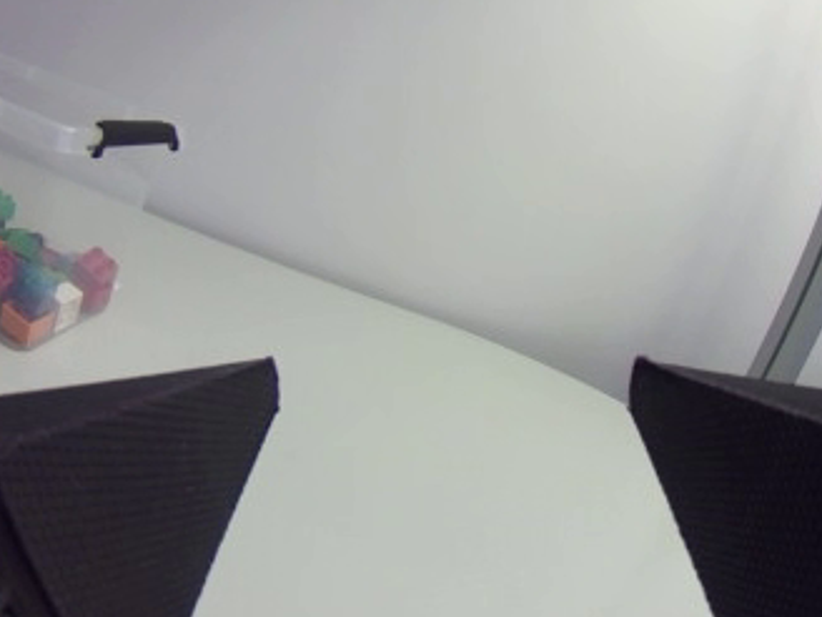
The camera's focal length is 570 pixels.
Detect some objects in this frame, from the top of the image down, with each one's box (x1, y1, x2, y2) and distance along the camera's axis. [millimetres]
- colorful toy block: [3, 228, 43, 261], 304 mm
- colorful toy block: [70, 246, 118, 314], 391 mm
- colorful toy block: [8, 261, 60, 319], 322 mm
- colorful toy block: [53, 281, 83, 334], 371 mm

